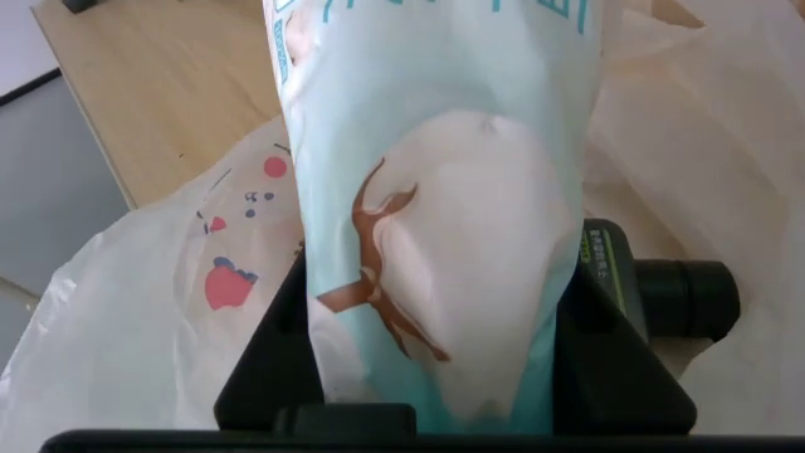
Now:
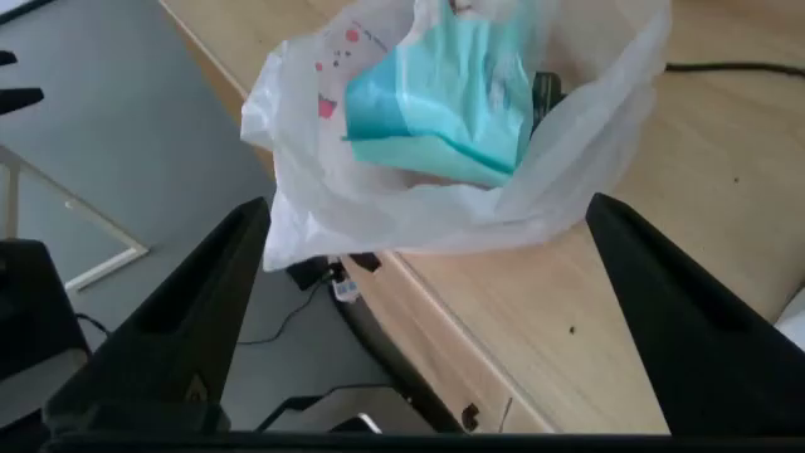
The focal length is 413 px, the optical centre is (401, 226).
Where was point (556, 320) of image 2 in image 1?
out of view
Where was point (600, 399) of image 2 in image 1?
out of view
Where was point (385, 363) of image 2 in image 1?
out of view
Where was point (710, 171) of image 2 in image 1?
out of view
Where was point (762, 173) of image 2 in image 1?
out of view
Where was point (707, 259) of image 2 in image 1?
out of view
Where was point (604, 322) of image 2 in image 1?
out of view
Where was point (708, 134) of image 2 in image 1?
out of view
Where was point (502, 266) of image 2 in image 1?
out of view
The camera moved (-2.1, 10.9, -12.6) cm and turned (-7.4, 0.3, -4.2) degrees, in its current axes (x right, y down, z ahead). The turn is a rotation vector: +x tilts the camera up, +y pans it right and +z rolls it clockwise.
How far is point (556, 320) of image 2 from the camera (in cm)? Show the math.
Same point in image 1: out of view, so can't triangulate
Estimated depth ≈ 24.6 cm
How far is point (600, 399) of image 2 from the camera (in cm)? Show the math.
Same point in image 1: out of view, so can't triangulate
Estimated depth ≈ 22.2 cm
